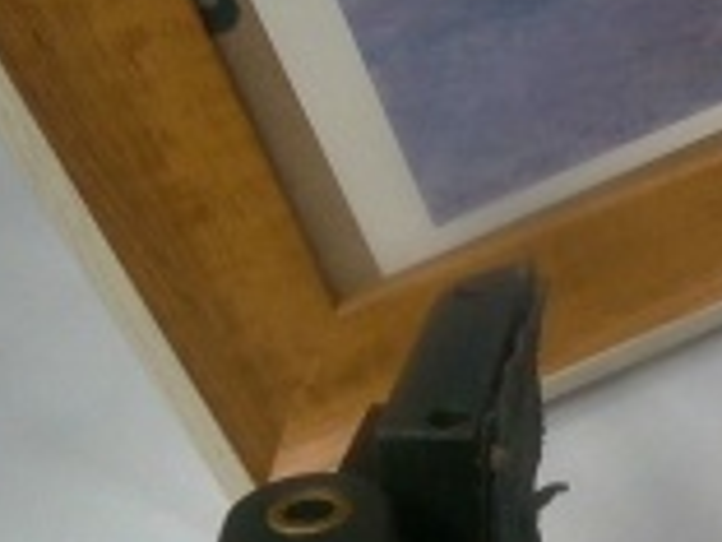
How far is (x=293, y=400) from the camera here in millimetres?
161

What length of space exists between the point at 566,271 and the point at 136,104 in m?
0.070

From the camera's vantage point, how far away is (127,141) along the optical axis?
136mm

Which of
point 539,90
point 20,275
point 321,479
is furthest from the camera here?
point 20,275

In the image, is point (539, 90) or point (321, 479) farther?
point (539, 90)

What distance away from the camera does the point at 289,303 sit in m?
0.156

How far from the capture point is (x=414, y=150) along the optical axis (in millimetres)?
151

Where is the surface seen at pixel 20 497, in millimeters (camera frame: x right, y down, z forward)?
(-58, 40, 195)

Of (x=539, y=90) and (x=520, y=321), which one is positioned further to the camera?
(x=539, y=90)

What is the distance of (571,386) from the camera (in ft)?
0.564

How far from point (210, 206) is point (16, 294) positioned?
95 millimetres

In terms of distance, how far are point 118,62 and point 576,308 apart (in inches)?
3.14

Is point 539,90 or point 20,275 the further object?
point 20,275

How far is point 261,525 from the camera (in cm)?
7.1

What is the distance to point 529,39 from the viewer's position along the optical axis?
0.146 m

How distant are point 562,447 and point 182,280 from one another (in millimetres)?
69

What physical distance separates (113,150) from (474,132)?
0.163 feet

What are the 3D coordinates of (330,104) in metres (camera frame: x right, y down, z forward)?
(-0.003, -0.023, 0.146)

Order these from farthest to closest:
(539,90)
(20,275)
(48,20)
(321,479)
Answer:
(20,275) → (539,90) → (48,20) → (321,479)

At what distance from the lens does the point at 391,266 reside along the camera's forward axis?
0.518ft

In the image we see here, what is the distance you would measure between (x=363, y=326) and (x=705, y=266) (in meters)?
0.060

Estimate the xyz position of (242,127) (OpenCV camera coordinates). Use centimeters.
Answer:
(-1.5, -1.9, 14.3)

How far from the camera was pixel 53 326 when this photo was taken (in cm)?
21.8
